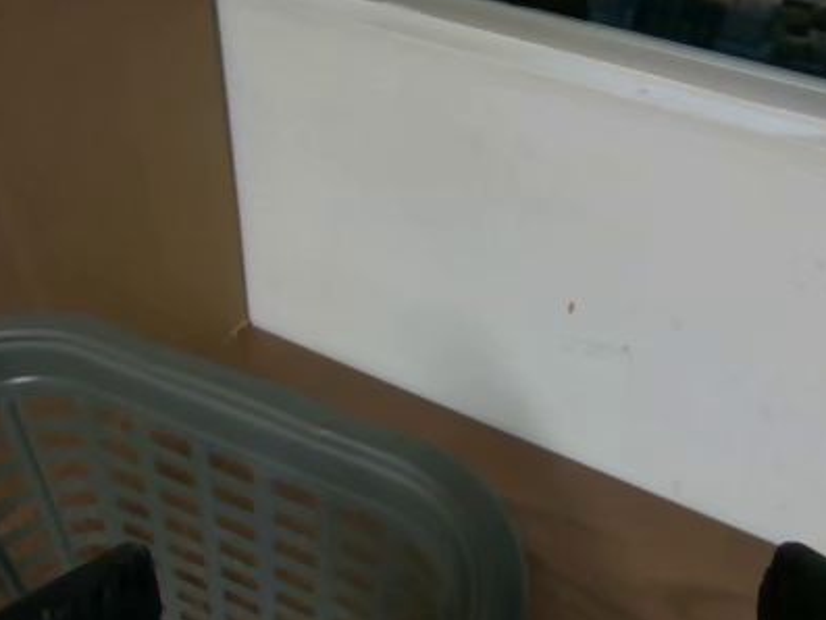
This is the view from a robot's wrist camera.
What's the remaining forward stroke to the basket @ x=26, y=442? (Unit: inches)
8.4
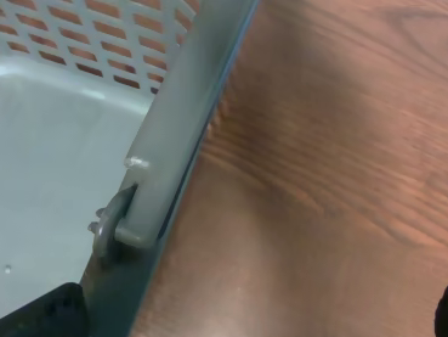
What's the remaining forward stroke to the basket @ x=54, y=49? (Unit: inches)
10.9
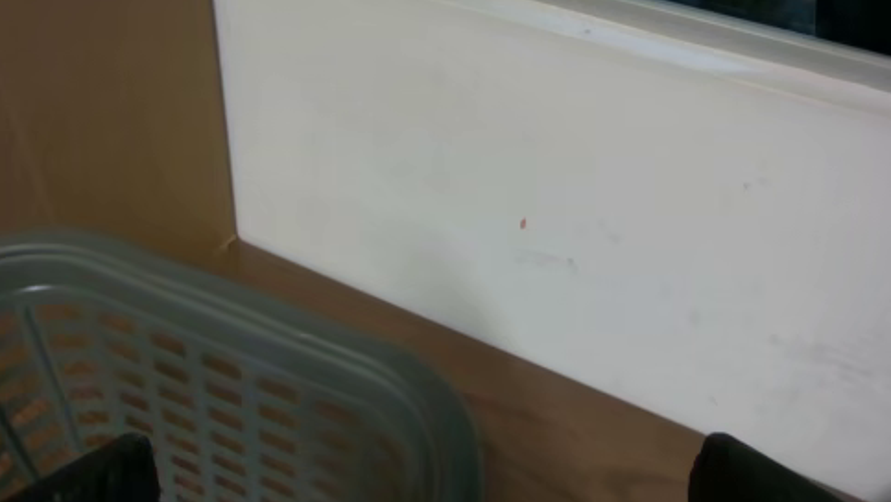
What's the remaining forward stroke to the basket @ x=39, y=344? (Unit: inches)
8.4
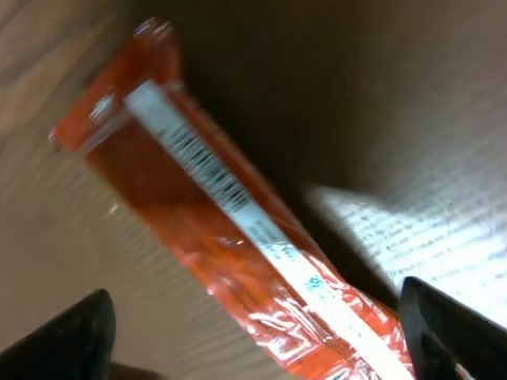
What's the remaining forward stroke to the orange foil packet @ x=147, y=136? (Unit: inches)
1.4
